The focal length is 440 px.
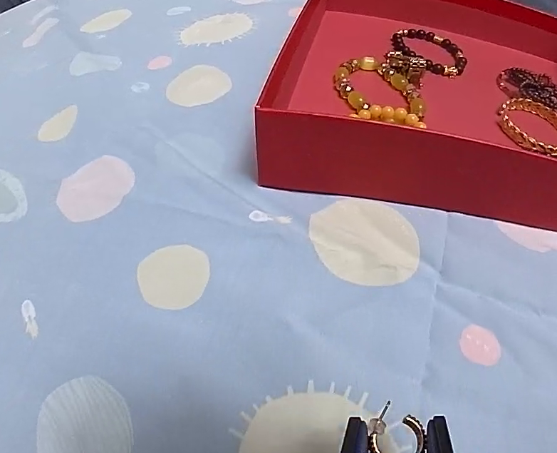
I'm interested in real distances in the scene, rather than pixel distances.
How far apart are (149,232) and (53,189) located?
0.260 feet

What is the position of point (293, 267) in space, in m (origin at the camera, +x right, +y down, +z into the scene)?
(0.007, 0.018, 0.193)

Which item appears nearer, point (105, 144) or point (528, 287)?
point (528, 287)

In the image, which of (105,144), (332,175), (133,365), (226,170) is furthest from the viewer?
(105,144)

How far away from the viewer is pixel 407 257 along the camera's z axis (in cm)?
19.6

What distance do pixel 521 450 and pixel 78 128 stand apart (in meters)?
0.307

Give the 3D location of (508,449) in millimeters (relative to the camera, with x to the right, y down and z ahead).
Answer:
(86, 85, 135)

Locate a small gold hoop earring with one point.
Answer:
[397,444]

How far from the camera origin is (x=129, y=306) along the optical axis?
183 millimetres

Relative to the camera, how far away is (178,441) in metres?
0.146

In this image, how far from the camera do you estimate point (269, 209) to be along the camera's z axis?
0.215 m

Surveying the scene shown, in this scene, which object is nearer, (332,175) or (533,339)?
(533,339)

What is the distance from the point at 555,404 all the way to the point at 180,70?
12.29 inches

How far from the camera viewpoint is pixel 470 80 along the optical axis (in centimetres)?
30.2

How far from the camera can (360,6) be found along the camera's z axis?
36.0 centimetres

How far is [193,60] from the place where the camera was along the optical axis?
1.030ft

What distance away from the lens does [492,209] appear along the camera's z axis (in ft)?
0.672

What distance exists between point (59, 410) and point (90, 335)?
3.5 cm
